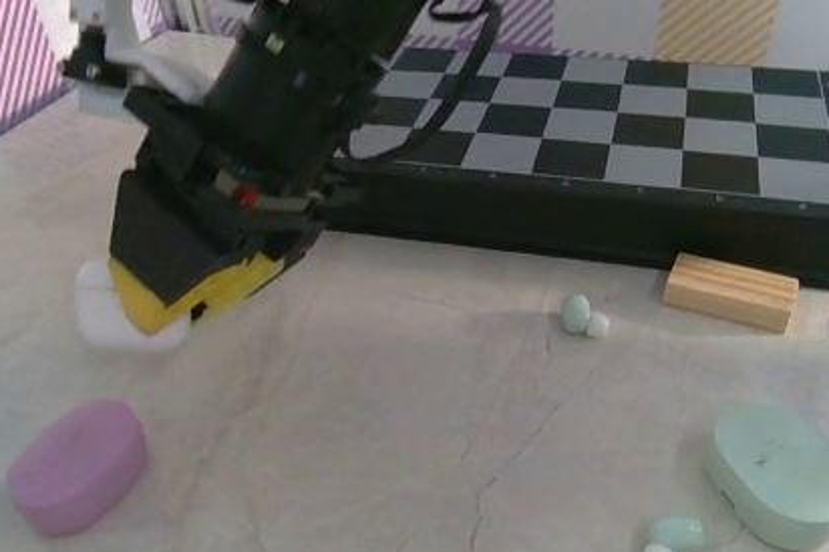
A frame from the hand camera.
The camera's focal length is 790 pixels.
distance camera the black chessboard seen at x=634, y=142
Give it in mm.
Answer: 453 millimetres
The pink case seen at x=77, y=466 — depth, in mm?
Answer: 319 millimetres
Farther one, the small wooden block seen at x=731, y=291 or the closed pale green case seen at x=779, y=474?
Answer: the small wooden block
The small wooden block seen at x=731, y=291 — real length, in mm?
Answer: 61 millimetres
